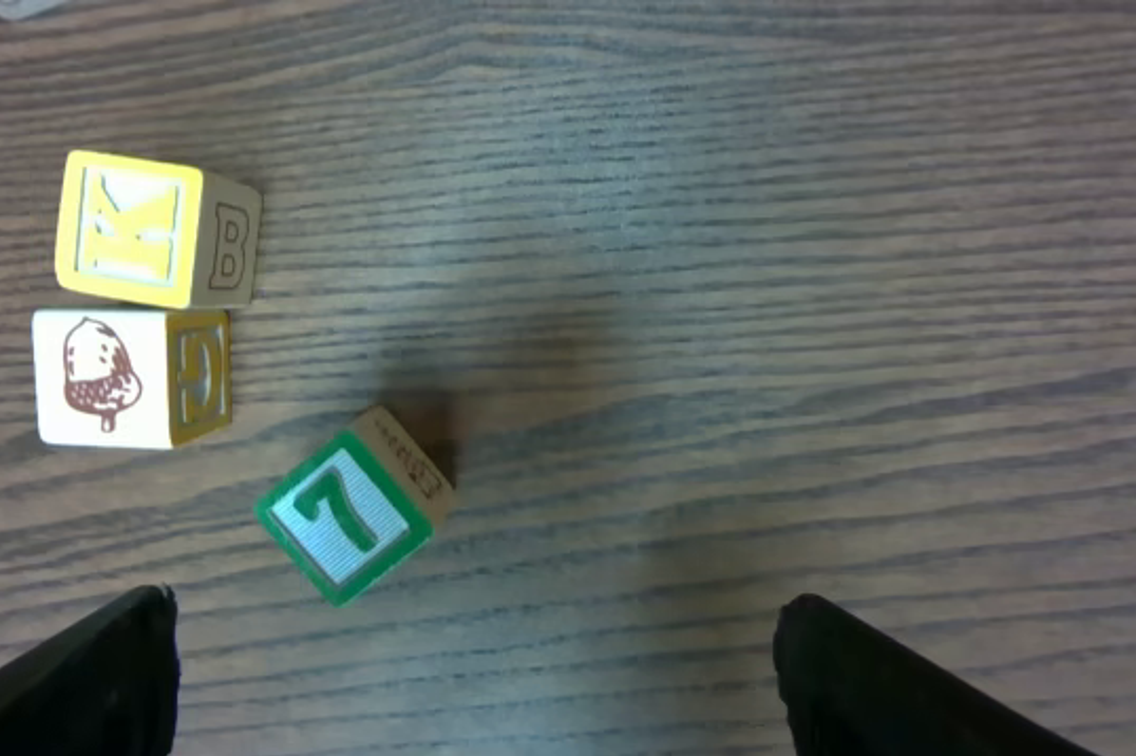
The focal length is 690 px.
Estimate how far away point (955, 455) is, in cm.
16.3
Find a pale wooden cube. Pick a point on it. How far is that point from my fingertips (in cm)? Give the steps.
Where the fingertips would meet: at (494, 628), depth ≈ 9.5 cm
Pale wooden cube: at (360, 505), depth ≈ 14.3 cm
Ahead = object depth - fingertip depth = 14.3 - 9.5 = 4.8 cm
Right of the fingertips ≈ -2.8 cm
Down from the fingertips ≈ -0.8 cm
Total distance = √(ahead² + right² + down²) = √(4.8² + (-2.8)² + (-0.8)²) = 5.6 cm
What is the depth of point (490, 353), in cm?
16.9
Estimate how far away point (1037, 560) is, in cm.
16.4
